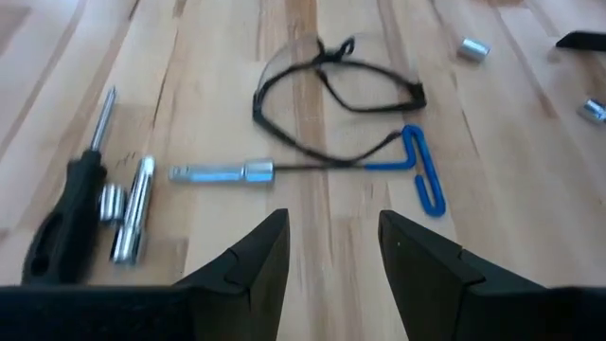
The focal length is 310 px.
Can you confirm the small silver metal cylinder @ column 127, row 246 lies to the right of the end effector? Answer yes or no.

no

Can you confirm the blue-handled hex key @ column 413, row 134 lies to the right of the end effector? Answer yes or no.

yes

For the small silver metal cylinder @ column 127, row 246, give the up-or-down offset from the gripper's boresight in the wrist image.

down 4.5 cm

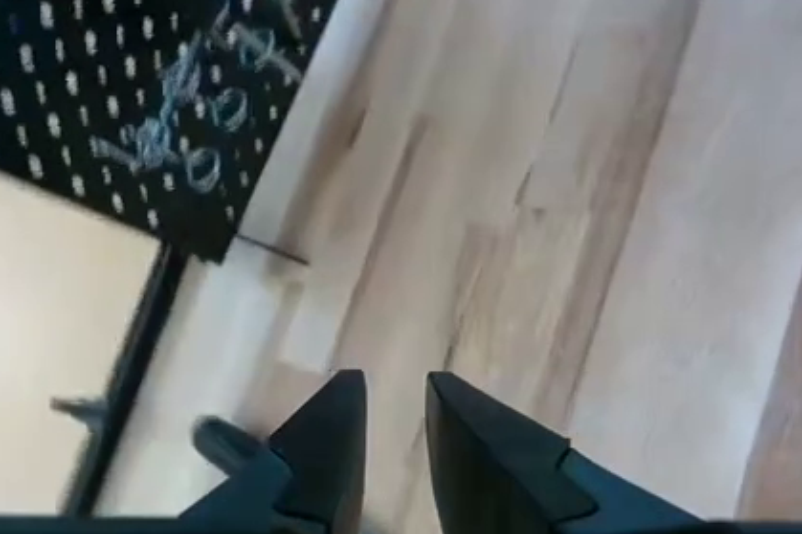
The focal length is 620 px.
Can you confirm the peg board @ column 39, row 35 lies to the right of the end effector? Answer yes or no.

no

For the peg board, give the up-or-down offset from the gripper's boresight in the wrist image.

up 7.2 cm

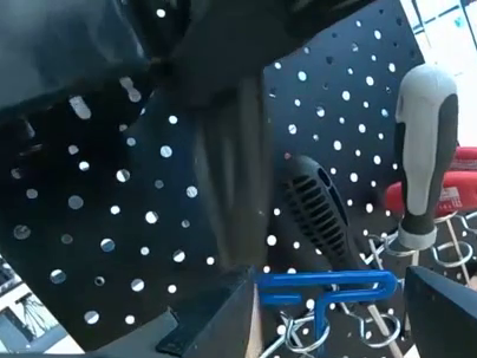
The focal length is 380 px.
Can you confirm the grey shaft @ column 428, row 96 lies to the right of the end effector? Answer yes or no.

yes

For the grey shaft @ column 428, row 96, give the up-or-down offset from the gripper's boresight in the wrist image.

up 4.7 cm

